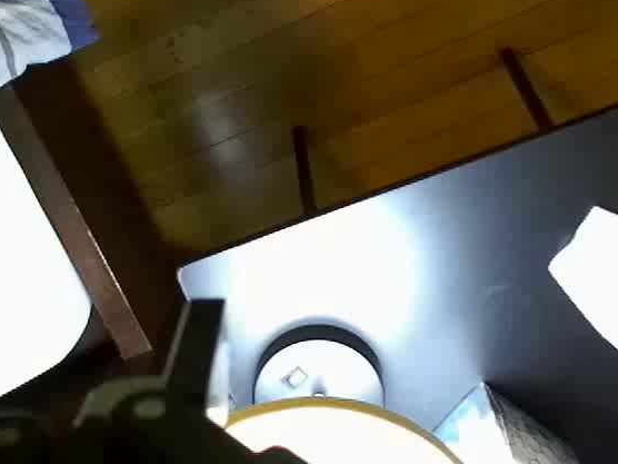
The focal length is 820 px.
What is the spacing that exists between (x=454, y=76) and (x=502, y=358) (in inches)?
27.05

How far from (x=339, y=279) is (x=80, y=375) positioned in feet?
1.367

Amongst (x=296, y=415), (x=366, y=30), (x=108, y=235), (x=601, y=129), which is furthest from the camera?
(x=366, y=30)

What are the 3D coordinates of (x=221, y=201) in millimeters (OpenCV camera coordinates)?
(-154, -53, 1430)

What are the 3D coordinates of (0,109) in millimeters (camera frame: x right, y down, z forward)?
(-330, -131, 865)

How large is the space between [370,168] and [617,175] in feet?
2.366

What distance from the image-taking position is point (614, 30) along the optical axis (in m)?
1.300

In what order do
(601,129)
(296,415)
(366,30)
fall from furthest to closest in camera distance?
(366,30)
(601,129)
(296,415)

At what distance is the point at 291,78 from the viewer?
1.344 meters

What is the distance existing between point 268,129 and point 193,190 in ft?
0.567

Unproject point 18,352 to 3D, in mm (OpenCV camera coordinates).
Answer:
(-313, 130, 868)

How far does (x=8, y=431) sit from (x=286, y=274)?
0.622 metres

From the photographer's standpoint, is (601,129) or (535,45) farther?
(535,45)

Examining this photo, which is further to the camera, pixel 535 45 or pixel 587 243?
pixel 535 45

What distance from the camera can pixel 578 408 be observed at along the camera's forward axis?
0.778 meters

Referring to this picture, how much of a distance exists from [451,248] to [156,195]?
81.3 centimetres

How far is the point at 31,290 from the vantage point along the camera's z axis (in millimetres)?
873

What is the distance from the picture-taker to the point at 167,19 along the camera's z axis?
1.312m

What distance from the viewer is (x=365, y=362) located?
74.1 cm

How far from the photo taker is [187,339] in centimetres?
13.8

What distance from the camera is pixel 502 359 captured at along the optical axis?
75.9cm

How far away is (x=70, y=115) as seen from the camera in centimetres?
104.3

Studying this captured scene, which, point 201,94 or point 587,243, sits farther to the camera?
point 201,94
